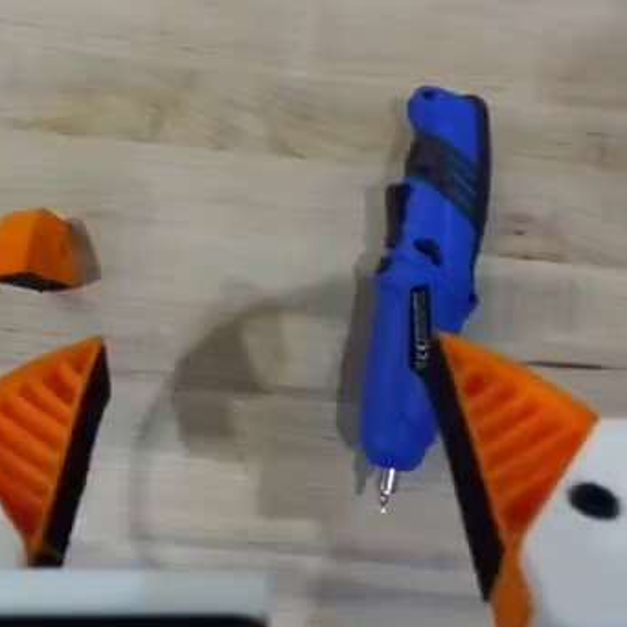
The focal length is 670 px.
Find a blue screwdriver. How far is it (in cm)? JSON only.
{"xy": [438, 203], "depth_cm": 35.2}
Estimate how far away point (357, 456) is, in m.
0.385
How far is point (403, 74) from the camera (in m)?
0.392
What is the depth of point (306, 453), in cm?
38.5
